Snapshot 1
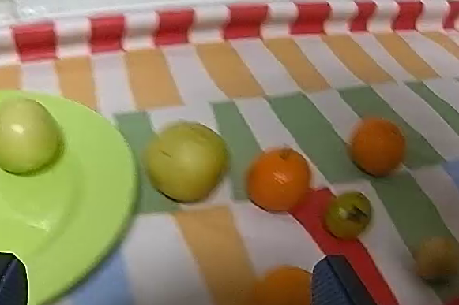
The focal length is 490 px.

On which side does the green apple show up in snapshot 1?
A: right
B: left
B
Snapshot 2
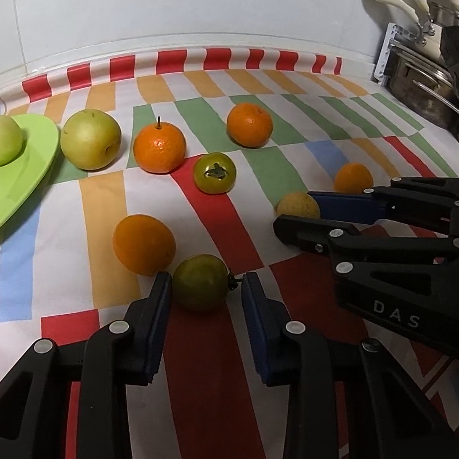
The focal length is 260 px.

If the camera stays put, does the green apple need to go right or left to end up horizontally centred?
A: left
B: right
B
